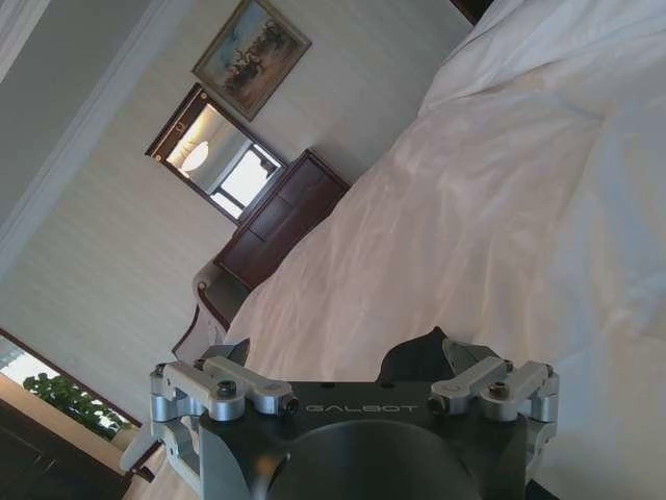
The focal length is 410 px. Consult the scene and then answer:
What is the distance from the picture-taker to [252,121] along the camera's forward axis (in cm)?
331.7

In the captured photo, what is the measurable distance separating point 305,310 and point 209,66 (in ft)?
9.861

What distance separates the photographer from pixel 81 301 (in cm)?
374.0

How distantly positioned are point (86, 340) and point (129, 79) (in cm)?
239.8

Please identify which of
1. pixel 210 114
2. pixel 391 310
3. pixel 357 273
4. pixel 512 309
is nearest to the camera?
pixel 512 309

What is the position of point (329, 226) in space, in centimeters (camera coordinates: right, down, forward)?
(0.5, -8.7, 131.1)

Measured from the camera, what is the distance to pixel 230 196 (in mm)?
3473

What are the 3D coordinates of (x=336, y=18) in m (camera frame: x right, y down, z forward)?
(0.067, -1.811, 3.108)

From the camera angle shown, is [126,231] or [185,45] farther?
[126,231]

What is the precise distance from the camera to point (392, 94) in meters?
3.252

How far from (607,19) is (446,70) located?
71.4 centimetres

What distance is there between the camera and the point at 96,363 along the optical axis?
3.903 meters

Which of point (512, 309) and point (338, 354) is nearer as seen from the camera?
point (512, 309)

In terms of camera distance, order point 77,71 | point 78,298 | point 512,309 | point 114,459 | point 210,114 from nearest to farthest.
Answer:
point 512,309
point 77,71
point 210,114
point 78,298
point 114,459

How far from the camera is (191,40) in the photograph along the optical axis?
124.28 inches

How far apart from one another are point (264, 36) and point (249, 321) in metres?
2.606

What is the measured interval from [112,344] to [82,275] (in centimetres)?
71.0

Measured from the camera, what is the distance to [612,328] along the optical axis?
247mm

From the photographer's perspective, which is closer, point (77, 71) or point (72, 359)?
point (77, 71)

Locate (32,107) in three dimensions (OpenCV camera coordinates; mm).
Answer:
(-1979, -981, 2710)

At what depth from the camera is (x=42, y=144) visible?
308.1 cm

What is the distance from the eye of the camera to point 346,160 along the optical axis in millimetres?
3400

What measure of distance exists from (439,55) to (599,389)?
3.428 meters
